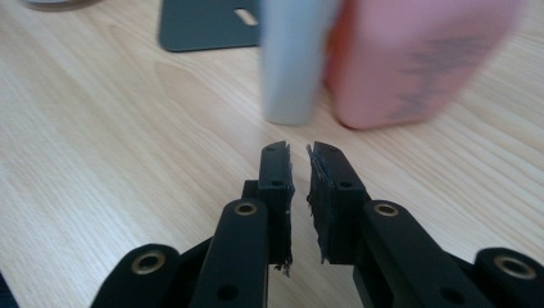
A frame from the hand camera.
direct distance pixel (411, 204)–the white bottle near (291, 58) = 0.10 m
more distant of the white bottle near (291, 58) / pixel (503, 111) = pixel (503, 111)
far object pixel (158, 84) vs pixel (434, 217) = pixel (158, 84)
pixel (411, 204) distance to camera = 0.14 m
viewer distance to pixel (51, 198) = 0.14 m
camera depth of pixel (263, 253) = 0.06 m
